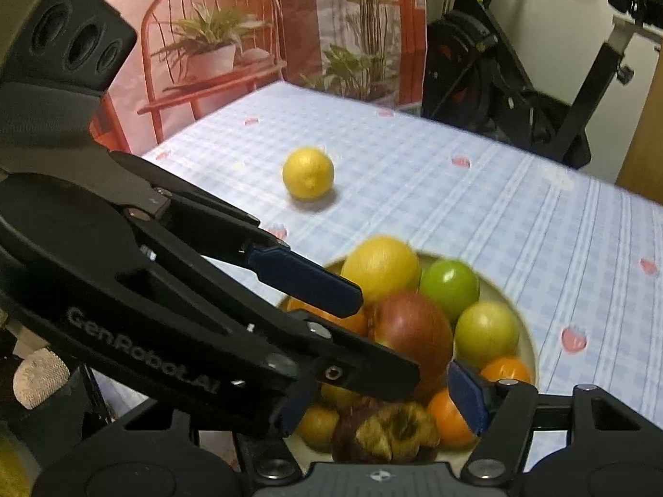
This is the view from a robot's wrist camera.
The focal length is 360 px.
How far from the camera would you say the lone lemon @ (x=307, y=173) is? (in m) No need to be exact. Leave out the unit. 0.32
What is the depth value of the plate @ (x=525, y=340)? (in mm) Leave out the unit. 219
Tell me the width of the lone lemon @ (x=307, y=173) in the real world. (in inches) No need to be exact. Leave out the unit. 2
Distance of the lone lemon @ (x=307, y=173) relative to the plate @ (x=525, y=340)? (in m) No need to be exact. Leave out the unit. 0.24
